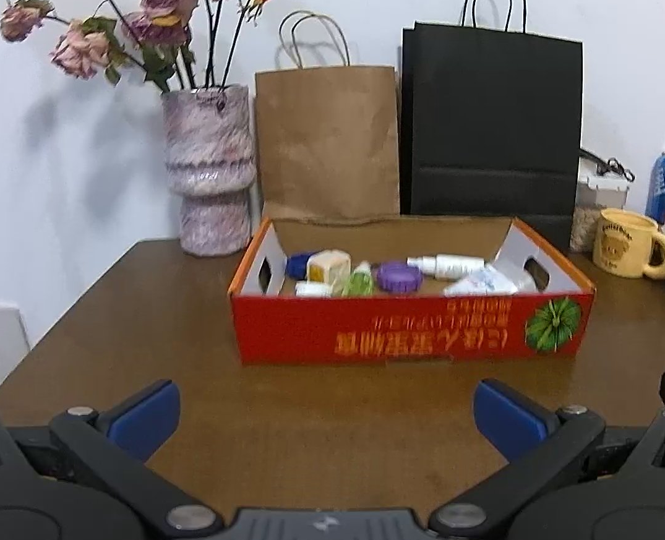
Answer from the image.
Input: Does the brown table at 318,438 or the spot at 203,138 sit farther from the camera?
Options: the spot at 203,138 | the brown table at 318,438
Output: the spot at 203,138
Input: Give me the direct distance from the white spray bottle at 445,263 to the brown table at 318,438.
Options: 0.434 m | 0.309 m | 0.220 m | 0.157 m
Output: 0.309 m
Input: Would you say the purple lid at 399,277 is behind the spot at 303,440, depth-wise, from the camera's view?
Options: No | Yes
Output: Yes
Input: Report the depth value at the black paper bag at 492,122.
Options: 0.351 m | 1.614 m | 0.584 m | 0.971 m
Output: 0.584 m
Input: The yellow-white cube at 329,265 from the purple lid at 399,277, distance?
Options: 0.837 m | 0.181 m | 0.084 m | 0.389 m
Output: 0.084 m
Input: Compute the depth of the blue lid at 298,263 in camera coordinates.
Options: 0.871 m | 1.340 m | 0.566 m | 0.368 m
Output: 0.566 m
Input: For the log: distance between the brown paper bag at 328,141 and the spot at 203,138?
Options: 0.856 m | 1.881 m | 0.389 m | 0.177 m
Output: 0.177 m
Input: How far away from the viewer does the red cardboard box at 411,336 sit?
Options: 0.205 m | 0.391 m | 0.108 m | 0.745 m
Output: 0.391 m
